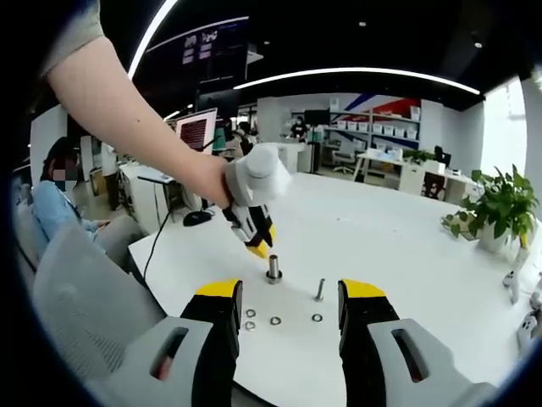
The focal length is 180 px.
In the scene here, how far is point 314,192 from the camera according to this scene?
3.067 feet

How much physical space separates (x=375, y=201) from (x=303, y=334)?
2.490ft

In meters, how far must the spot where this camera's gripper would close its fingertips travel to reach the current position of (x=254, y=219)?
0.197

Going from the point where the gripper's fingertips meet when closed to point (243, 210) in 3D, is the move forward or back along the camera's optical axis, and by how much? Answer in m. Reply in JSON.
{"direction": "forward", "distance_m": 0.133}

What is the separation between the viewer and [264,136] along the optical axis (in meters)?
6.299

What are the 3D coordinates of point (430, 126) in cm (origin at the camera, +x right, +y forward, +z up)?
(424.0, 358.6, 220.9)

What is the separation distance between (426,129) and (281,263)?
573.5 centimetres

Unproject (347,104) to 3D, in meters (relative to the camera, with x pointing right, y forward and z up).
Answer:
(2.022, 4.976, 3.187)

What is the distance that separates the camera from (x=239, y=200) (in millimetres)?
238

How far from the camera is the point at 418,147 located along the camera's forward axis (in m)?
3.971

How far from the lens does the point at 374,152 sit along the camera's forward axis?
10.089ft

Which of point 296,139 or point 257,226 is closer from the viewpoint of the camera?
point 257,226

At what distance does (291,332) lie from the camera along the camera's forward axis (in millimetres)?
246

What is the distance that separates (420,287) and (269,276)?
0.366m

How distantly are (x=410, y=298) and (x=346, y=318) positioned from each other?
0.361 m

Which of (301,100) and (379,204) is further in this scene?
(301,100)

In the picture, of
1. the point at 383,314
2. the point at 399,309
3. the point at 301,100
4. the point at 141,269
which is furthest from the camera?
the point at 301,100

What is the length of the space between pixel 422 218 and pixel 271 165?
2.583 ft

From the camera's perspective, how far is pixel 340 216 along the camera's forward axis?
26.26 inches

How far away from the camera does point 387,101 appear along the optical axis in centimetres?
424.6

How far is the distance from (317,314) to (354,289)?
0.824ft

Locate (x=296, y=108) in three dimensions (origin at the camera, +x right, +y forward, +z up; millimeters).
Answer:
(397, 5773, 3369)

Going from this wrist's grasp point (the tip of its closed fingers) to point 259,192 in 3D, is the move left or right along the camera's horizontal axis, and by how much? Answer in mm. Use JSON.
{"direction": "left", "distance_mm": 44}

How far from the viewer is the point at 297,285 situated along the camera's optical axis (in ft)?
1.162

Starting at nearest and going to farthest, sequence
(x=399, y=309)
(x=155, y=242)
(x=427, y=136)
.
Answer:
(x=399, y=309) → (x=155, y=242) → (x=427, y=136)

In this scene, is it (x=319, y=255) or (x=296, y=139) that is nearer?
(x=319, y=255)

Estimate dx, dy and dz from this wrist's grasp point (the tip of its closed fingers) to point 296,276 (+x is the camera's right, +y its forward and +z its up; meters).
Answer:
(0.014, 0.251, -0.113)
